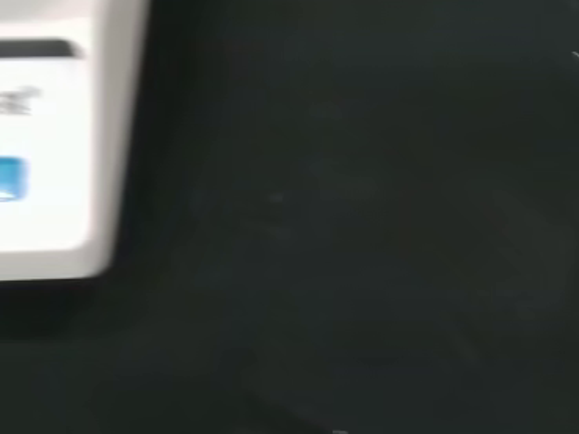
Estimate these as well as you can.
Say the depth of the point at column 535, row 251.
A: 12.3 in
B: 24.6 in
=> A
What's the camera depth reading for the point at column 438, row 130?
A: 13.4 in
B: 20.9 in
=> A
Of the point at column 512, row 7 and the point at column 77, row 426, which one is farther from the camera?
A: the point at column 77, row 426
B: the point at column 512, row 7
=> B
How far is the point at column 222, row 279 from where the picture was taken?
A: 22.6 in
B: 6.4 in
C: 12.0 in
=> C
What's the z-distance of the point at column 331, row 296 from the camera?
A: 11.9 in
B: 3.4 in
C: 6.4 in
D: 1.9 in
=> A
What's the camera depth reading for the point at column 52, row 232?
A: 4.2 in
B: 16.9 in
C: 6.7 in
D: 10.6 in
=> D
